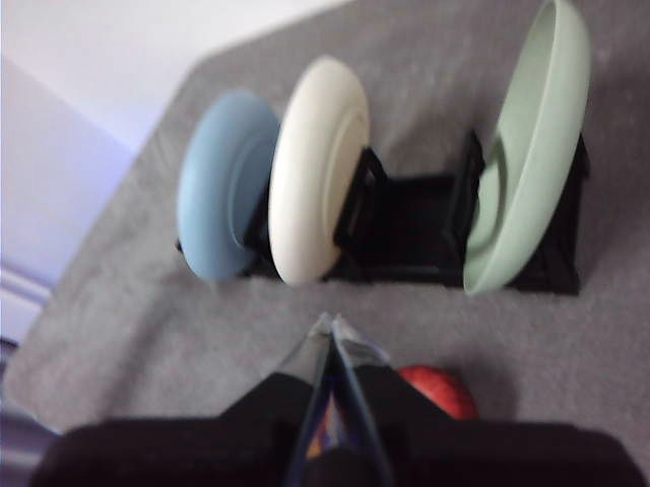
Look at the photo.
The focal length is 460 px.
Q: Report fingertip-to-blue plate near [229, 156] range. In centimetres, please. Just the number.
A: 32.6
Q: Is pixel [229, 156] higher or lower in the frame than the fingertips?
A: higher
